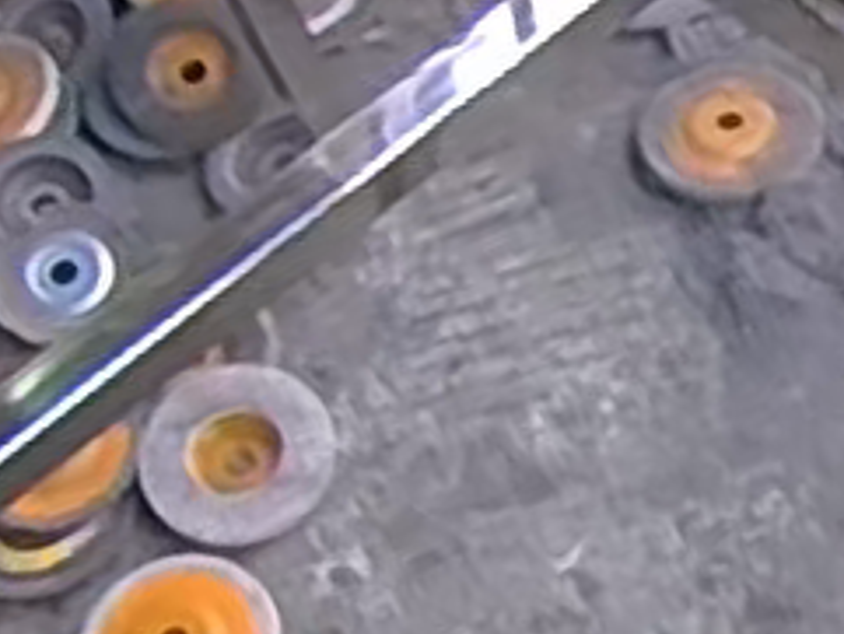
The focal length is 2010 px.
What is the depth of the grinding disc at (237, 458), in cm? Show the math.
Edges: (136, 458), (339, 458)
Real size ≈ 10.3 cm
Size in the image = 339 − 136 = 203 px
Depth = focal length × real size ÷ size in the image = 2010 × 10.3 ÷ 203 = 102.0 cm
